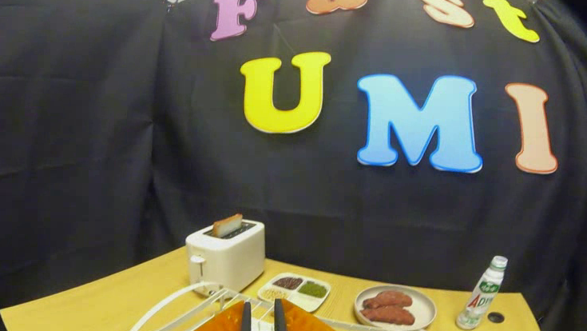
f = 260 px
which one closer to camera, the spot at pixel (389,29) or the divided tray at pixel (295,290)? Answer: The divided tray at pixel (295,290).
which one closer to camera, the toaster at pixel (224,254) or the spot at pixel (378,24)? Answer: The toaster at pixel (224,254).
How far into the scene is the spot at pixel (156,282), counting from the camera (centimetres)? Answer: 54.5 cm.
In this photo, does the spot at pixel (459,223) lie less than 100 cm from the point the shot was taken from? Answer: Yes.
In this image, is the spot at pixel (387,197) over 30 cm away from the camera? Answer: Yes.
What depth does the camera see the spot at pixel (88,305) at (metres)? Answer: 0.373 m.
